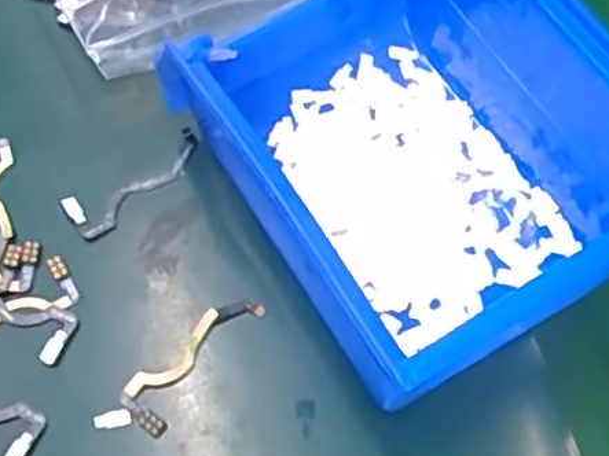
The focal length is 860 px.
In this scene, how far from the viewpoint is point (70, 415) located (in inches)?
10.52

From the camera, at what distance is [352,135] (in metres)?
0.31

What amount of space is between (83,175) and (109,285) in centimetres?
4.4

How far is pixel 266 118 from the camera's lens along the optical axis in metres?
0.30

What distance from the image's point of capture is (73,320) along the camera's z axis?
279 mm

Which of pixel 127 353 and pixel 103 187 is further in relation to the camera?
pixel 103 187

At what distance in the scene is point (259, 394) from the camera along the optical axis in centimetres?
27.1

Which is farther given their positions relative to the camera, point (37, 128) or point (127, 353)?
point (37, 128)

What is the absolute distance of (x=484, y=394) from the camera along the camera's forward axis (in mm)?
270

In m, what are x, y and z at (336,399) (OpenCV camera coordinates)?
(0.010, 0.054, 0.271)

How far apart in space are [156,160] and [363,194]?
0.246ft

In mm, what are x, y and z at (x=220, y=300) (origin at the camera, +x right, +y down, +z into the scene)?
(-28, 24, 281)

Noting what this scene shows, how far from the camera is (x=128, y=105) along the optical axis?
0.32 meters

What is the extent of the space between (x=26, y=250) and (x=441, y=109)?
0.15 m

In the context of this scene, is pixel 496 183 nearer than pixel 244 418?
No

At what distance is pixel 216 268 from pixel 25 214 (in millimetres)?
69

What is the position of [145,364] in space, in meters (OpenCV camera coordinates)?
(-0.051, 0.044, 0.272)

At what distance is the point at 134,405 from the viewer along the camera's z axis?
10.56 inches

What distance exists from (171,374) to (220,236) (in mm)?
51

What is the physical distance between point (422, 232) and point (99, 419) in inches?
4.75

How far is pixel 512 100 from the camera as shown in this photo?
1.022ft
